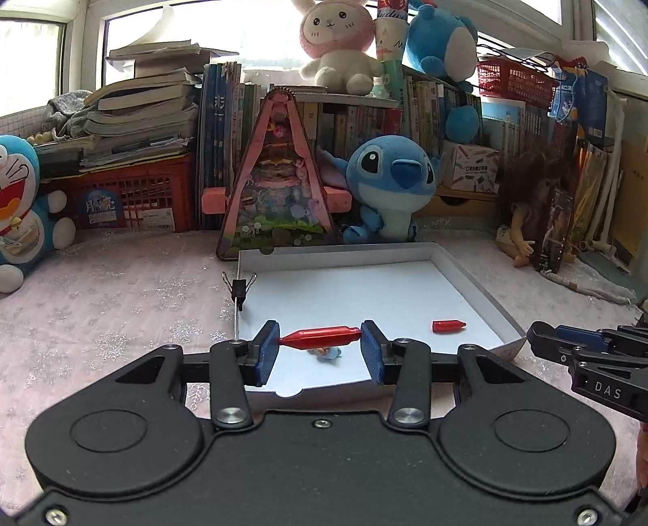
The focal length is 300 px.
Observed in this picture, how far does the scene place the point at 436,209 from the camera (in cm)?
57.6

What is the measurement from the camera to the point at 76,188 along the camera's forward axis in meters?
0.414

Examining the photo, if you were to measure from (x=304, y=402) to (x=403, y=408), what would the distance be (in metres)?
0.184

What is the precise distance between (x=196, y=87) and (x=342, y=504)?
0.540 meters

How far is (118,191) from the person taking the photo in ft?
1.449

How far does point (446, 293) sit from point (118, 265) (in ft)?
1.598

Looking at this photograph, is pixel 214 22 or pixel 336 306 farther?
pixel 214 22

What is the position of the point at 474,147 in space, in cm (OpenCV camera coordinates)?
(31.4, -22.2, 54.1)

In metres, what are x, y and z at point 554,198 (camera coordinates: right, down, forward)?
(0.451, -0.111, 0.452)

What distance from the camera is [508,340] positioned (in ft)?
0.983

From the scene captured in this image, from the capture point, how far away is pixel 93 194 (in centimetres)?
43.2

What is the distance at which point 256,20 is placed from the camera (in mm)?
537

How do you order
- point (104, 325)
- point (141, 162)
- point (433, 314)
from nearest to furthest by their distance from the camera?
point (104, 325) < point (433, 314) < point (141, 162)

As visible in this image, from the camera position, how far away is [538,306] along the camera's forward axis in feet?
1.245

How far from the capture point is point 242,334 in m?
0.297

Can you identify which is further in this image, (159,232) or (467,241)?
(467,241)

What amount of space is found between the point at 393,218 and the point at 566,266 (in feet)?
1.381

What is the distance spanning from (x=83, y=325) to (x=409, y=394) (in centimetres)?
37.4

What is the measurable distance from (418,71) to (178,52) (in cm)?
46.1

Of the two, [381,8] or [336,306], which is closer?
[336,306]

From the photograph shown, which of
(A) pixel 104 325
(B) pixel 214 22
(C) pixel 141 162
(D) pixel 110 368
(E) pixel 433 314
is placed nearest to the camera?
(D) pixel 110 368

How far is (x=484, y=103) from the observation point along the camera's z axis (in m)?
0.608

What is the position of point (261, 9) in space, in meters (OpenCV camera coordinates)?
(-0.143, -0.577, 0.525)
